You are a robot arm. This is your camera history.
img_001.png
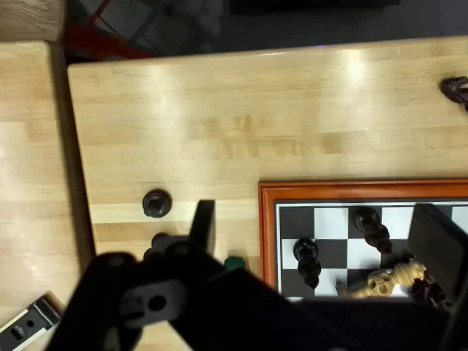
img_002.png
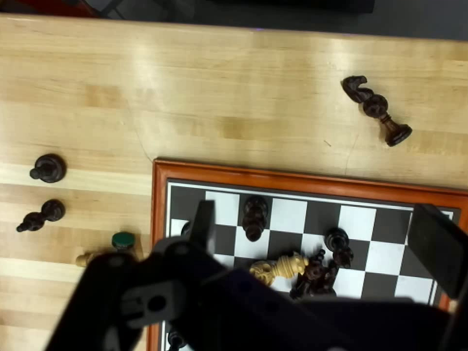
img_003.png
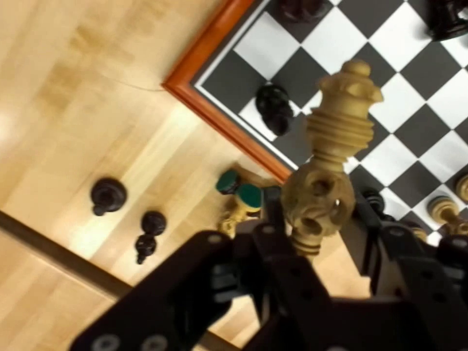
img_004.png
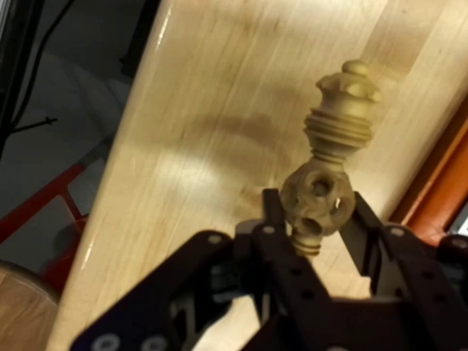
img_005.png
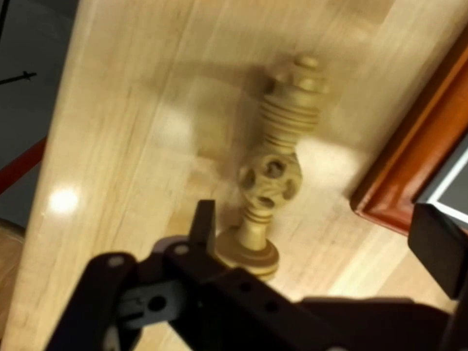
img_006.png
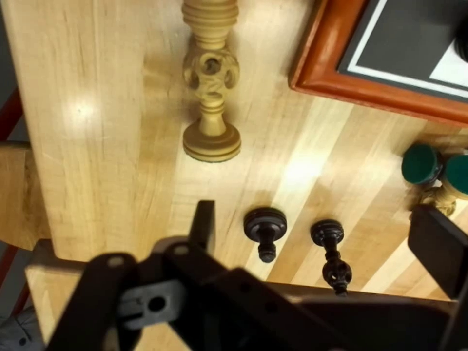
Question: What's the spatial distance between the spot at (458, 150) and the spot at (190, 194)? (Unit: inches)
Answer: The vector from the spot at (458, 150) to the spot at (190, 194) has a length of 7.5 inches.

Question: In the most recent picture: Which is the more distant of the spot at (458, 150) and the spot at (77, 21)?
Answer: When the spot at (458, 150) and the spot at (77, 21) are compared by camera distance, the farther is the spot at (458, 150).

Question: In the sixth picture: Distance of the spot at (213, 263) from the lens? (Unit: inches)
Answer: The depth at the spot at (213, 263) is 4.2 inches.

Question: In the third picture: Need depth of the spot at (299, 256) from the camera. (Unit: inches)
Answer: The range from the camera to the spot at (299, 256) is 4.0 inches.

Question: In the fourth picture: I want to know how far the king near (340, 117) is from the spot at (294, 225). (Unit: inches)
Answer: Measured in 3D, the distance from the king near (340, 117) to the spot at (294, 225) is 1.8 inches.

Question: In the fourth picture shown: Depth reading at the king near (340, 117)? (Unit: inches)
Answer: The camera's distance to the king near (340, 117) comes out to 5.2 inches.

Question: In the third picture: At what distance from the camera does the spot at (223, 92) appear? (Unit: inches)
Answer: Looking through the camera, the spot at (223, 92) is about 12.2 inches away.

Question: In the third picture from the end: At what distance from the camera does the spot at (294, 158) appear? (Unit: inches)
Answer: The z-distance from the camera to the spot at (294, 158) is 7.3 inches.

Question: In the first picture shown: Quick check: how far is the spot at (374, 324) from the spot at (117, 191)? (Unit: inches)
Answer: In the real scene, the spot at (374, 324) and the spot at (117, 191) are separated by 16.7 inches, point to point.

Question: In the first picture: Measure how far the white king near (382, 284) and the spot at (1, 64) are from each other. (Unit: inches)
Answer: The white king near (382, 284) and the spot at (1, 64) are 21.1 inches apart.

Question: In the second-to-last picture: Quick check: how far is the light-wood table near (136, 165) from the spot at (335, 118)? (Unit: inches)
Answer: The 3D distance between the light-wood table near (136, 165) and the spot at (335, 118) comes to 4.0 inches.

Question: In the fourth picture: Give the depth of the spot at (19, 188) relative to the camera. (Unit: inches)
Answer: The camera's distance to the spot at (19, 188) comes out to 50.8 inches.

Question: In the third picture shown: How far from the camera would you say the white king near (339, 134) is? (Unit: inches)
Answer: In camera coordinates, the white king near (339, 134) has a depth of 5.1 inches.

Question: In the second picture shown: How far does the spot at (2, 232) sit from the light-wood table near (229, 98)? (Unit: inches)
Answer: The distance from the light-wood table near (229, 98) to the spot at (2, 232) is 13.5 inches.

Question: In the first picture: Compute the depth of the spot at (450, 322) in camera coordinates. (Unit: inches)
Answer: The z-distance from the camera to the spot at (450, 322) is 2.9 inches.

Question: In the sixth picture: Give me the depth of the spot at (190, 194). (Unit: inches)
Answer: The camera sees the spot at (190, 194) at a depth of 10.7 inches.

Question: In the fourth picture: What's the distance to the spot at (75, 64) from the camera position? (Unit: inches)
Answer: The spot at (75, 64) is at a depth of 45.9 inches.

